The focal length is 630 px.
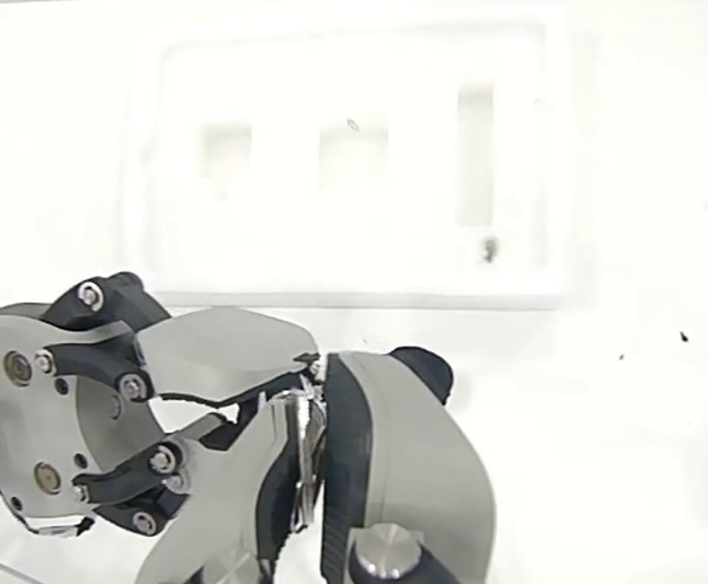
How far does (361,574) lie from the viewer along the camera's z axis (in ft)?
0.267

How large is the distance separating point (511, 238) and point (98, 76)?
1.156ft

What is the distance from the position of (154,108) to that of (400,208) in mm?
199

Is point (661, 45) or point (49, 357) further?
point (661, 45)

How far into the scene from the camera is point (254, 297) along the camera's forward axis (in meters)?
0.450

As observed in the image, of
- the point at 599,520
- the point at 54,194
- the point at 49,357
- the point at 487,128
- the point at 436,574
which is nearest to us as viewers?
the point at 436,574

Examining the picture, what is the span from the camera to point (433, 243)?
0.436 m

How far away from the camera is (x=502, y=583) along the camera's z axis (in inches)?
16.03

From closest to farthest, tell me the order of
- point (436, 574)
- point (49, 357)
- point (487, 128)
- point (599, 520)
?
point (436, 574)
point (49, 357)
point (599, 520)
point (487, 128)

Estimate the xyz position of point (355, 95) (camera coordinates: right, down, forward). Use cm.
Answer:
(0.0, -13.4, 46.9)

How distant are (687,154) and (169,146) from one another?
368 mm

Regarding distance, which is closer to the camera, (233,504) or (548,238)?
(233,504)

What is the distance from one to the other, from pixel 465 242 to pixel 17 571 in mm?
416

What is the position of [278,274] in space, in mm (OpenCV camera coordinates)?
(-54, -10, 441)

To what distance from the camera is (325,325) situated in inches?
18.25

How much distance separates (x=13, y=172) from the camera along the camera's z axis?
52.2cm

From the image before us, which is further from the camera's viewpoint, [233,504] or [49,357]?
[49,357]

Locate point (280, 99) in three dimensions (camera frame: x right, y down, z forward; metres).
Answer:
(-0.054, -0.134, 0.476)

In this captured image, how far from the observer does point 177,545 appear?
0.090 meters

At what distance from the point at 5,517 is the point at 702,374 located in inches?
20.68

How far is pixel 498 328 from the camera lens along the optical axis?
1.469 feet

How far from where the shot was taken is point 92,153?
1.691ft

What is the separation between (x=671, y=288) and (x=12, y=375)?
40.8 cm
